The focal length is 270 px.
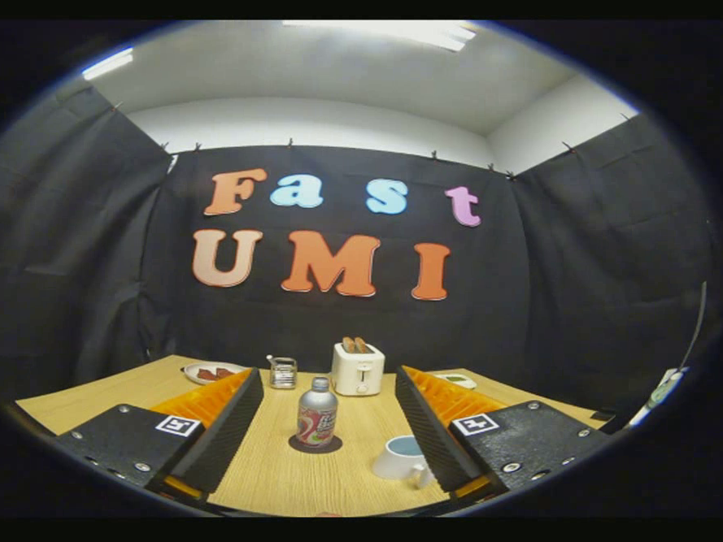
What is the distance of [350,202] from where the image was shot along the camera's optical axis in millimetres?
1117

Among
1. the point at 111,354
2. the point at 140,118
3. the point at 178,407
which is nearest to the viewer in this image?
the point at 178,407

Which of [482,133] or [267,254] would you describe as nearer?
[267,254]

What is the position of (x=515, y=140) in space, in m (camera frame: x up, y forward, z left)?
(1.061, 1.447, -1.147)

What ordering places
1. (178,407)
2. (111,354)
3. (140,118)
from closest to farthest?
(178,407)
(111,354)
(140,118)

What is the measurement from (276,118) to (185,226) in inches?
39.50

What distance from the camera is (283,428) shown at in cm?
43.7

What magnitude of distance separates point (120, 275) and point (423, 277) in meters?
1.302

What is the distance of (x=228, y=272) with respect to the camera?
3.266ft

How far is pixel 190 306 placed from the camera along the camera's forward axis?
0.955 meters

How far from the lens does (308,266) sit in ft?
3.408

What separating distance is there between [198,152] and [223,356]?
1189mm

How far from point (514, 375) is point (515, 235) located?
74.8cm

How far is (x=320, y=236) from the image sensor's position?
3.508ft

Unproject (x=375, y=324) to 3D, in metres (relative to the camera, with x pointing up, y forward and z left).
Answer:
(-0.237, 1.012, -0.057)

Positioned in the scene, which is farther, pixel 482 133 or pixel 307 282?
pixel 482 133

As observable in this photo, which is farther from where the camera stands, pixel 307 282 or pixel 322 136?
pixel 322 136

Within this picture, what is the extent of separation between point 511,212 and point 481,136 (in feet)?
3.536

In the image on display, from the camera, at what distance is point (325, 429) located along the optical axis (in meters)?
0.377

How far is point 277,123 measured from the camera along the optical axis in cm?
136.1

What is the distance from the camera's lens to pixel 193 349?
919mm

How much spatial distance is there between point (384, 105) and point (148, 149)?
155.5 cm

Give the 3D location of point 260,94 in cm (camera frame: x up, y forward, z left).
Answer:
(147.2, 139.6, 65.0)
